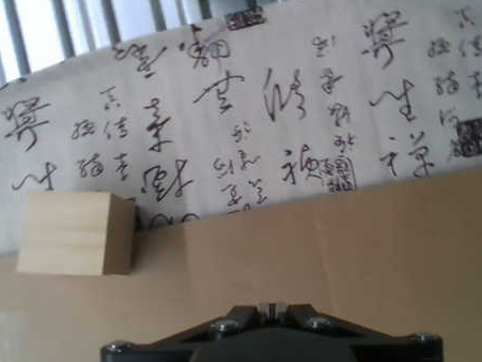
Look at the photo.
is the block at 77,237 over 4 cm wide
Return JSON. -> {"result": true}
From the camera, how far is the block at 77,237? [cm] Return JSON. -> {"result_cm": 34.0}
